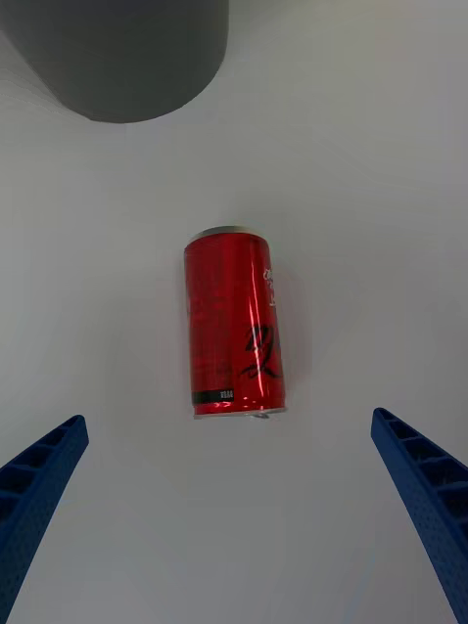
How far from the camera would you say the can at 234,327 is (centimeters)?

about 20.1 centimeters

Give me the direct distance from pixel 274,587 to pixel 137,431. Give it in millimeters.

about 117 millimeters

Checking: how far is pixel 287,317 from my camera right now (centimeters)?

about 24.9 centimeters

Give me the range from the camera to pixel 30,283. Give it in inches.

about 10.4 inches

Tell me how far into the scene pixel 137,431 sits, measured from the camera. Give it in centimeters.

about 23.6 centimeters

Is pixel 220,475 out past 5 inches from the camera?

yes

